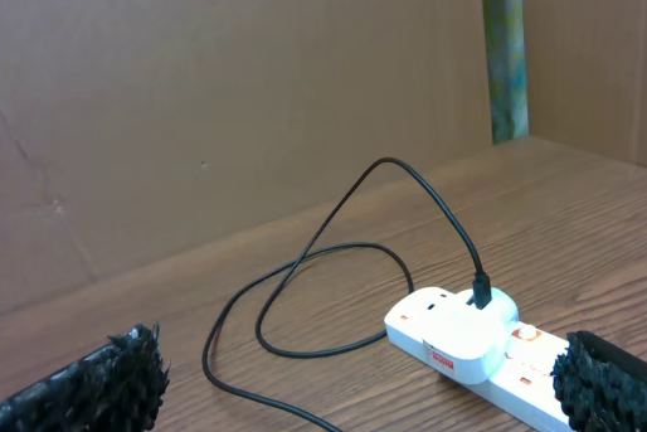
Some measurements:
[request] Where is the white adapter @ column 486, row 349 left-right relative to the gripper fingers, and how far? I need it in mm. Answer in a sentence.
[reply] For the fingers to line up with the white adapter @ column 486, row 349, the hand should shift 77 millimetres to the right.
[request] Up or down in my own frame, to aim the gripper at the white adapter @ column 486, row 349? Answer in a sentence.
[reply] To aim directly at the white adapter @ column 486, row 349, the end effector must shift, in its own frame, down.
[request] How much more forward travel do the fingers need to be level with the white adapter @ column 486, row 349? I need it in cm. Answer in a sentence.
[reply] The along-axis distance from the fingertips to the white adapter @ column 486, row 349 works out to 13.3 centimetres.
